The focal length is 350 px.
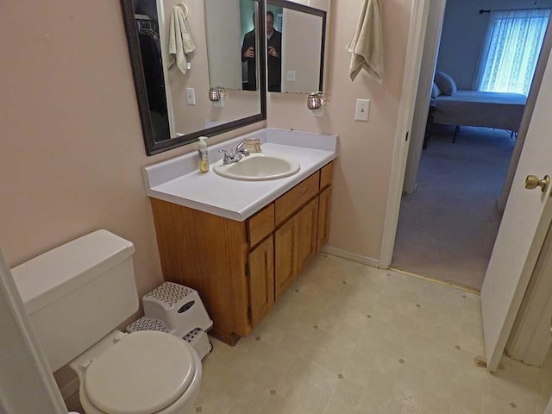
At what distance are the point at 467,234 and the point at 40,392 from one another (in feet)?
9.96

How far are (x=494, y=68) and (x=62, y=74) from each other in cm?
787

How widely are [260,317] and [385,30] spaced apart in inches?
64.3

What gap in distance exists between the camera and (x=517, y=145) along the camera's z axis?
288cm

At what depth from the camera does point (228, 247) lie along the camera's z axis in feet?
4.91

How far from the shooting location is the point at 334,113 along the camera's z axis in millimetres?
2131

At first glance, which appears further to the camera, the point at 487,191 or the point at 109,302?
the point at 487,191

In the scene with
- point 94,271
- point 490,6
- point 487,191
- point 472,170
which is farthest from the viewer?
point 490,6

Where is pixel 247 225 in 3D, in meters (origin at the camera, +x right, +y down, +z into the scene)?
(-0.12, 0.08, 1.47)

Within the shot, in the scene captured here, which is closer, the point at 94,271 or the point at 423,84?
the point at 94,271

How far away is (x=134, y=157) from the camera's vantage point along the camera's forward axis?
1521 millimetres

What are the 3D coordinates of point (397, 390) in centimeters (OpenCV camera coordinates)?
(53, 81, 153)

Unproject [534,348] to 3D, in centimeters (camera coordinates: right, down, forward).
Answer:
(120, 66, 162)

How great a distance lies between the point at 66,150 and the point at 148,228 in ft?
1.74

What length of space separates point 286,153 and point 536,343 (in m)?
1.59

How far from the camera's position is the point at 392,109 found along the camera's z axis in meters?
1.96

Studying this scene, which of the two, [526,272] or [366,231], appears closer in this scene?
[526,272]

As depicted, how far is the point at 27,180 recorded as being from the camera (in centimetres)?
117

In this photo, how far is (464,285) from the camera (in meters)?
2.21

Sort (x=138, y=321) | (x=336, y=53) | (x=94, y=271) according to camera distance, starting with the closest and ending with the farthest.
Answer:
(x=94, y=271)
(x=138, y=321)
(x=336, y=53)

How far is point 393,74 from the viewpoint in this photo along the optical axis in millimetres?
1895

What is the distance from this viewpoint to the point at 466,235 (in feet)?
9.24

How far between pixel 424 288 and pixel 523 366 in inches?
24.8
